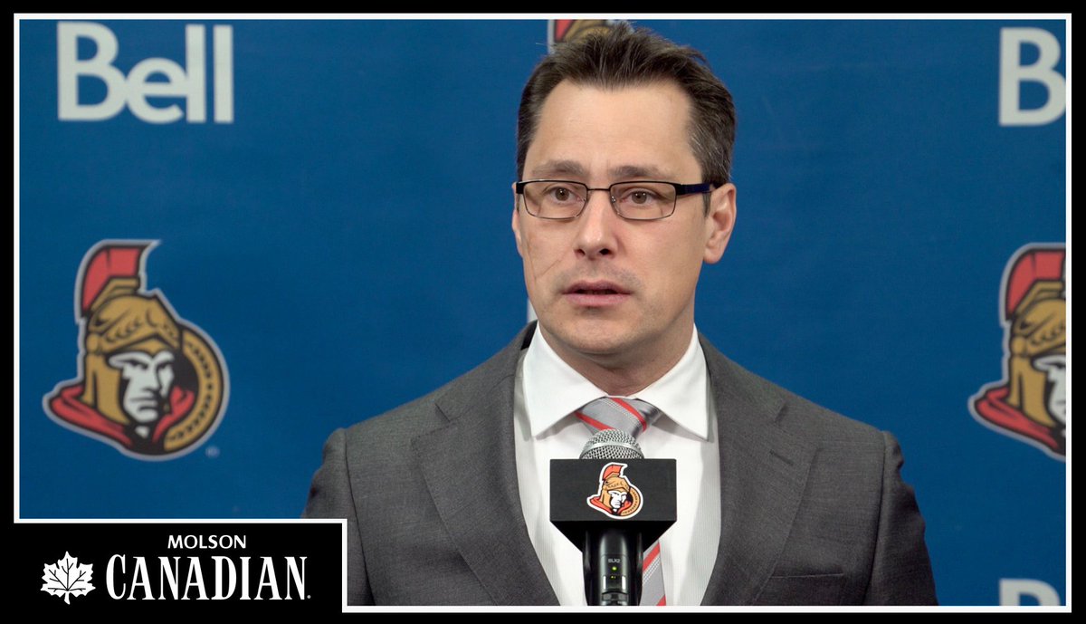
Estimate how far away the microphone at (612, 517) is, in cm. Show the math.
Edge pixels: (612, 430), (612, 605)
Actual size across the line of sight ≈ 11.6 cm
Apparent size = 605 - 430 = 175 px
Focal length ≈ 3120 px
Depth = focal length * actual size / apparent size = 3120 * 11.6 / 175 = 206.8 cm
